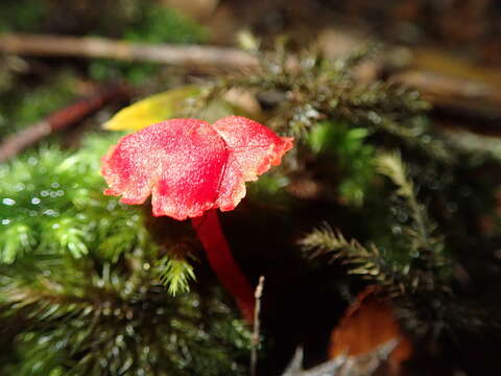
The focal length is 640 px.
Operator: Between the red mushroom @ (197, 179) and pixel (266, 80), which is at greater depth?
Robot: Pixel (266, 80).
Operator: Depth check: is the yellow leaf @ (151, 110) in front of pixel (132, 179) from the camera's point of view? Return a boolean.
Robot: False
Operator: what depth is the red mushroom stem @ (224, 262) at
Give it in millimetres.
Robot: Maybe 76 mm.
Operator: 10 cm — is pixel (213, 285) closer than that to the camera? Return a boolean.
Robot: True
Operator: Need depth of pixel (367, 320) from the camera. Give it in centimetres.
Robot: Estimated at 8.6 cm.
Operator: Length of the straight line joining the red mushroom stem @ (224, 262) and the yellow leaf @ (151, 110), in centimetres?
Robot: 2.6 cm or so.
